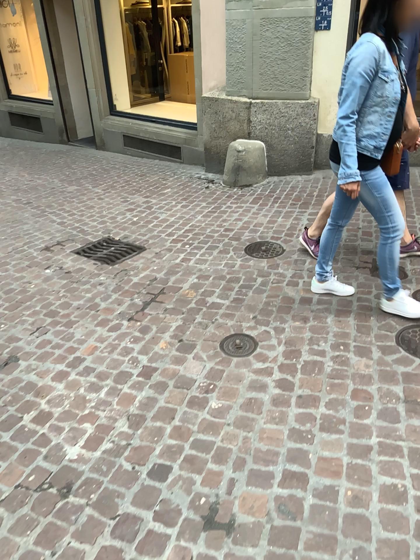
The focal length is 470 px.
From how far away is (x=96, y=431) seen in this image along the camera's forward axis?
2.00 metres

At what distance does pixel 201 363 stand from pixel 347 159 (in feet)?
3.98

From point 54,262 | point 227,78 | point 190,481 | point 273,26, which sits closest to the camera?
point 190,481

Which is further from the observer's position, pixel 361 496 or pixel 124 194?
pixel 124 194

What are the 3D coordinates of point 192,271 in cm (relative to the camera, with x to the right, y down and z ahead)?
(-12, -2, 325)

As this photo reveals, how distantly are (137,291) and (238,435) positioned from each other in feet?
4.63

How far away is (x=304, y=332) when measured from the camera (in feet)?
8.20

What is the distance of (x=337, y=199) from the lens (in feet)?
8.11

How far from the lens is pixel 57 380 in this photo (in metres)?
2.31

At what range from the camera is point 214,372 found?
7.51ft

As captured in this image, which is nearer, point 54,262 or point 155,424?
point 155,424

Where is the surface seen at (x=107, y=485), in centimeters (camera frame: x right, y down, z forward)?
(-38, 79, 174)

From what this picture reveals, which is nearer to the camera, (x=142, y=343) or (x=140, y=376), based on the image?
(x=140, y=376)

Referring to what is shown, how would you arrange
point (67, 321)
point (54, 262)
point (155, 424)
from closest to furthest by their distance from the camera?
point (155, 424) < point (67, 321) < point (54, 262)

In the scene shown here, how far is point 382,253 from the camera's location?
2.39 metres

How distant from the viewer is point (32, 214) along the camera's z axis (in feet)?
15.0

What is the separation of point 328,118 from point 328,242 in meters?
2.43

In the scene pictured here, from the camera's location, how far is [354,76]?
80.5 inches

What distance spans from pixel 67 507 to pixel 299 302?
1.66 metres

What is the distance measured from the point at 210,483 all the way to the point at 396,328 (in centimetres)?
132

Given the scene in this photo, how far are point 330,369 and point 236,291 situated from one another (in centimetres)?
91

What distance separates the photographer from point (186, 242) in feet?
12.1

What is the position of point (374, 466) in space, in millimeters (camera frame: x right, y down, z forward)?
(610, 710, 1721)
